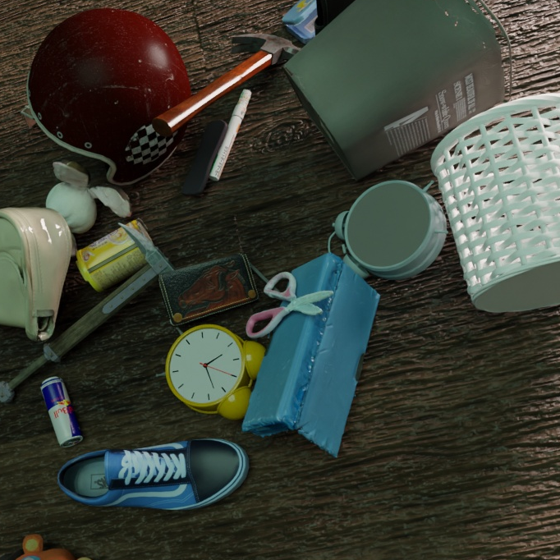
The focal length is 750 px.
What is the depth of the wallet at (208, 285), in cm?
100.6
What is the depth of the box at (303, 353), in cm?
92.7
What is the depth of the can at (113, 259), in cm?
106.4
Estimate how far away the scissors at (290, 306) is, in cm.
92.4
